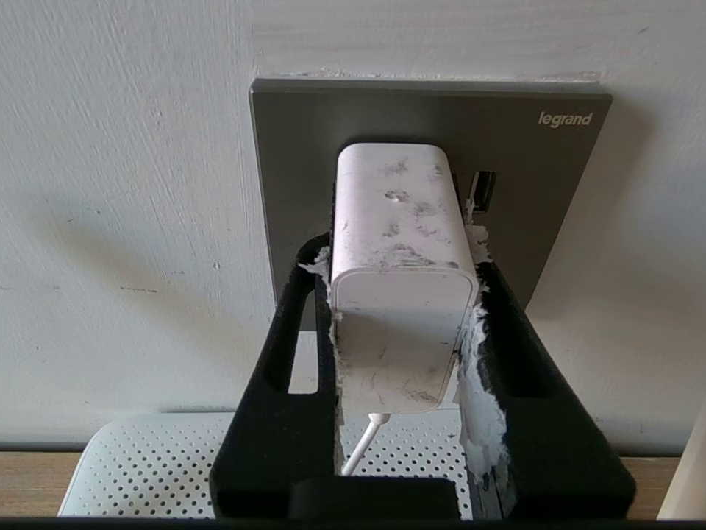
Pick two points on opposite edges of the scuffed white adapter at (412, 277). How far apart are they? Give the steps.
Actual size ≈ 2.9 cm
Endpoints: (331, 277), (476, 277)
Size in the image = 476 - 331 = 145 px
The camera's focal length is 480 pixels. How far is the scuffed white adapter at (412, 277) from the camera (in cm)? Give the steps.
Depth = focal length × actual size / size in the image = 480 × 2.9 / 145 = 9.6 cm
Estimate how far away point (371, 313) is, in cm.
10.0
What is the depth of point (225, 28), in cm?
11.2
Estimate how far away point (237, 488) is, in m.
0.067
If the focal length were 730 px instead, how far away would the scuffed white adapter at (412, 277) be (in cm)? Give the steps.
Depth = focal length × actual size / size in the image = 730 × 2.9 / 145 = 14.6 cm
